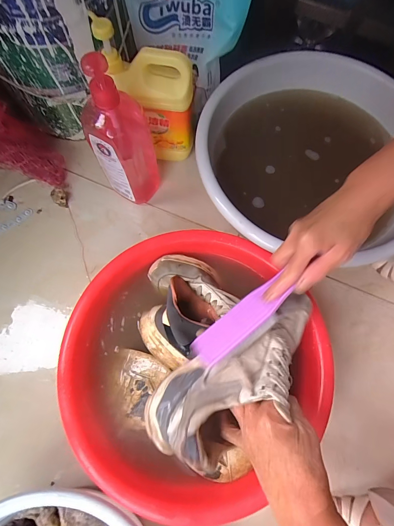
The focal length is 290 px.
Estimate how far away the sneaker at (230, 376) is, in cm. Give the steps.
Opposite edges: (144, 419), (311, 308)
Actual size across the view ≈ 23.1 cm
Size in pixels = √((311 - 144)² + (419 - 308)²) = 201 px
Distance = focal length × actual size / size in pixels = 290 × 23.1 / 201 = 33.3 cm
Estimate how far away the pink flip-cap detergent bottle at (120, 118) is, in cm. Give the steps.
Opposite edges: (81, 59), (153, 195)
Actual size across the view ≈ 25.7 cm
Size in pixels = √((153 - 81)² + (195 - 59)²) = 154 px
Distance = focal length × actual size / size in pixels = 290 × 25.7 / 154 = 48.4 cm
